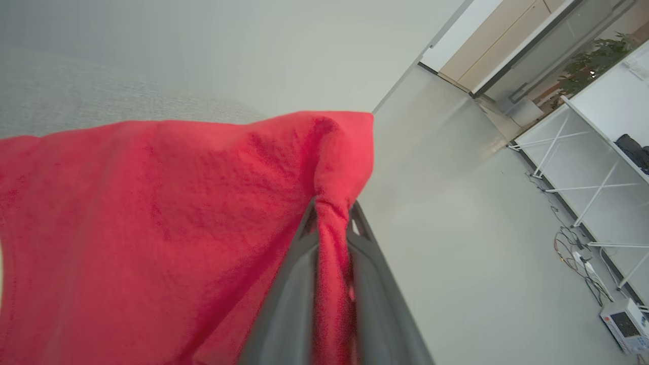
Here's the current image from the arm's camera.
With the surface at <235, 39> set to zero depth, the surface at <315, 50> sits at 3.3 inches.
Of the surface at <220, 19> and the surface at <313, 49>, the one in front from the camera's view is the surface at <220, 19>.
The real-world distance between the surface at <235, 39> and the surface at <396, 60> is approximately 17.5 inches.
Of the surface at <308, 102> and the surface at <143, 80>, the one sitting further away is the surface at <308, 102>.
